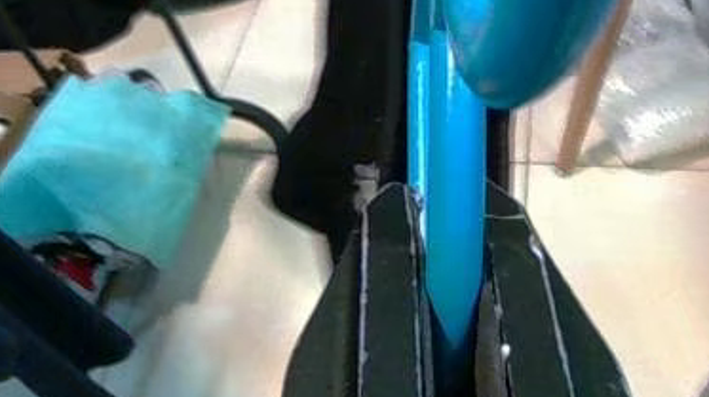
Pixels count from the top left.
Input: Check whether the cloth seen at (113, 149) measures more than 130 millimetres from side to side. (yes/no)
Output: yes
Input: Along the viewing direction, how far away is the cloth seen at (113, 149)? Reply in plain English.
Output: The cloth seen at (113, 149) is at a depth of 108.1 centimetres.
